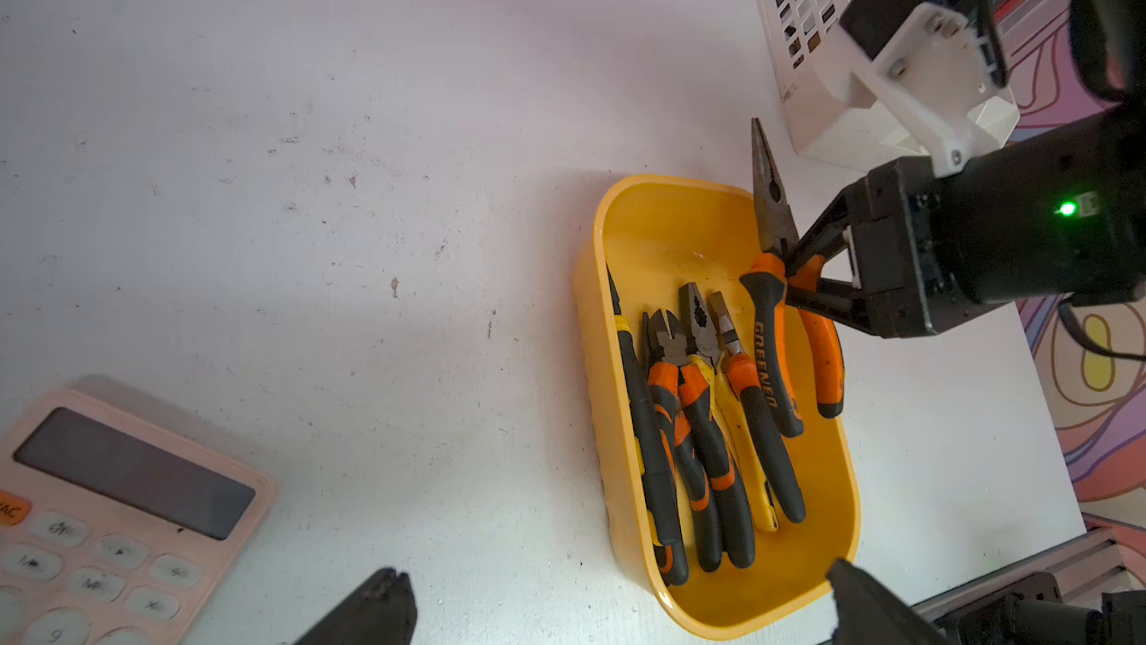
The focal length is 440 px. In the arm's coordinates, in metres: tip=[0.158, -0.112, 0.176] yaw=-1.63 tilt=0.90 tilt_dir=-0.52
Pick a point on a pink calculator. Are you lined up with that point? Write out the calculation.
Pink calculator: pixel (119, 513)
Going straight down, the gripper lands at: (462, 536)
Error right in the picture ≈ -0.131 m
Error up in the picture ≈ 0.013 m
Picture right, in the arm's axes = (cos(yaw), sin(yaw)) = (cos(-1.63), sin(-1.63)) = (-0.059, -0.998)
Picture up, in the arm's axes = (-sin(yaw), cos(yaw)) = (0.998, -0.059)
Move = error right × picture right + error up × picture up = -0.131 × (-0.059, -0.998) + 0.013 × (0.998, -0.059) = (0.021, 0.130) m
Target = tip + move = (0.158, -0.112) + (0.021, 0.130) = (0.179, 0.018) m
Distance to move = √(0.021² + 0.130²) = 0.132 m
Lined up (within 0.02 m)? 0.132 ≥ 0.02, so no
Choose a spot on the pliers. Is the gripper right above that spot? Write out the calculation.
Pliers: pixel (765, 279)
Going straight down, the gripper lands at: (462, 536)
Error right in the picture ≈ 0.132 m
Error up in the picture ≈ 0.126 m
Picture right, in the arm's axes = (cos(yaw), sin(yaw)) = (cos(-1.63), sin(-1.63)) = (-0.059, -0.998)
Picture up, in the arm's axes = (-sin(yaw), cos(yaw)) = (0.998, -0.059)
Move = error right × picture right + error up × picture up = 0.132 × (-0.059, -0.998) + 0.126 × (0.998, -0.059) = (0.118, -0.139) m
Target = tip + move = (0.158, -0.112) + (0.118, -0.139) = (0.276, -0.251) m
Distance to move = √(0.118² + (-0.139)²) = 0.182 m
Lined up (within 0.02 m)? 0.182 ≥ 0.02, so no
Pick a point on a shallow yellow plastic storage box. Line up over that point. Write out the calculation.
Shallow yellow plastic storage box: pixel (673, 233)
Going straight down, the gripper lands at: (462, 536)
Error right in the picture ≈ 0.128 m
Error up in the picture ≈ 0.194 m
Picture right, in the arm's axes = (cos(yaw), sin(yaw)) = (cos(-1.63), sin(-1.63)) = (-0.059, -0.998)
Picture up, in the arm's axes = (-sin(yaw), cos(yaw)) = (0.998, -0.059)
Move = error right × picture right + error up × picture up = 0.128 × (-0.059, -0.998) + 0.194 × (0.998, -0.059) = (0.186, -0.139) m
Target = tip + move = (0.158, -0.112) + (0.186, -0.139) = (0.344, -0.251) m
Distance to move = √(0.186² + (-0.139)²) = 0.232 m
Lined up before the move (within 0.02 m)? 0.232 ≥ 0.02, so no
